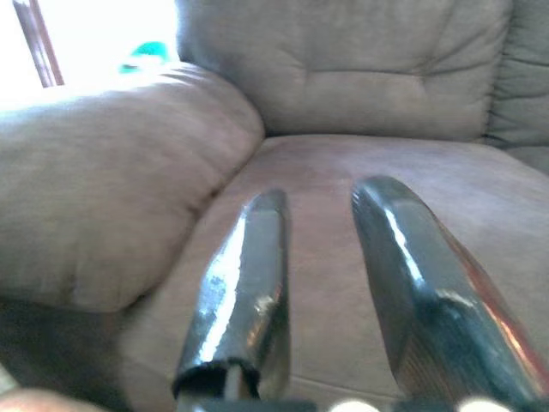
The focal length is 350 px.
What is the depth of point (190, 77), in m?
0.62
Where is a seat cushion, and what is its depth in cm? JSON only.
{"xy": [491, 199], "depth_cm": 41.2}
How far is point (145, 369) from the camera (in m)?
0.32
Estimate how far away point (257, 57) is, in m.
0.67
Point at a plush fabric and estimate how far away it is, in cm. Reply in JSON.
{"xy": [376, 68], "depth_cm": 64.9}
